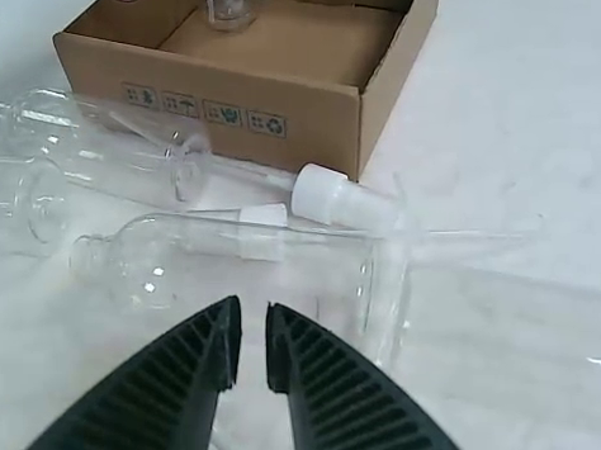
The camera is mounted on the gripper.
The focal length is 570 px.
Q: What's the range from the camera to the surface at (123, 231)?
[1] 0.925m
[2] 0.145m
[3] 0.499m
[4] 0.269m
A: [4] 0.269m
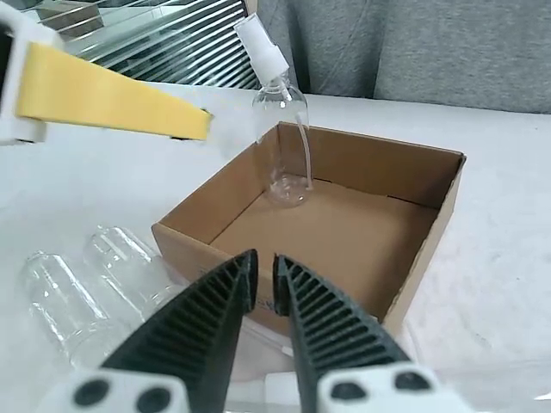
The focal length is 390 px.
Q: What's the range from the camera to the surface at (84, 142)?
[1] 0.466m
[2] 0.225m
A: [1] 0.466m
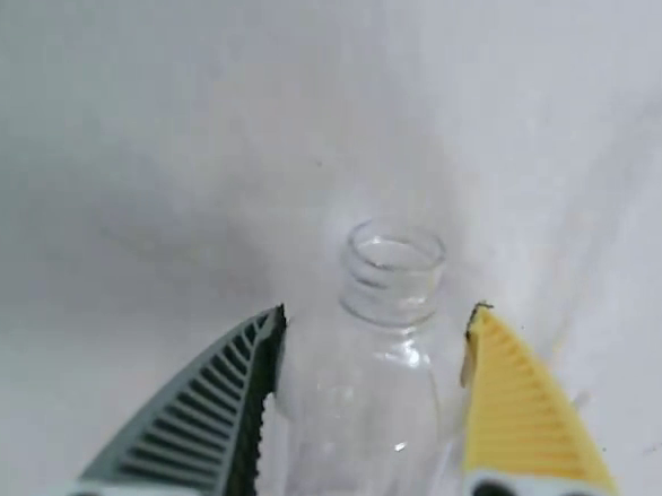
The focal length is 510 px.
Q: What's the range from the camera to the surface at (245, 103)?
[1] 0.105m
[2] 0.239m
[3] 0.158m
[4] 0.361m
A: [1] 0.105m
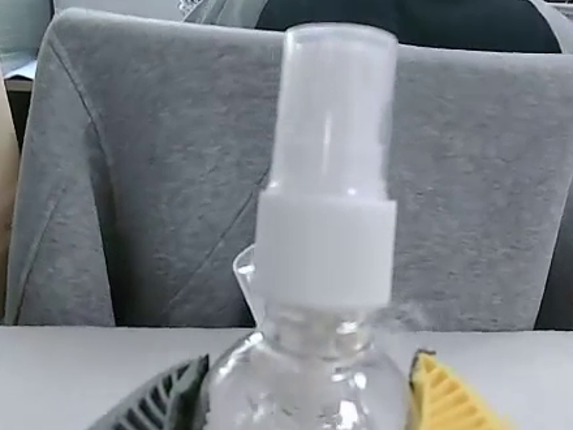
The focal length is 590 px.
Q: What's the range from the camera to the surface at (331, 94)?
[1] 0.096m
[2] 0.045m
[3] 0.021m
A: [1] 0.096m
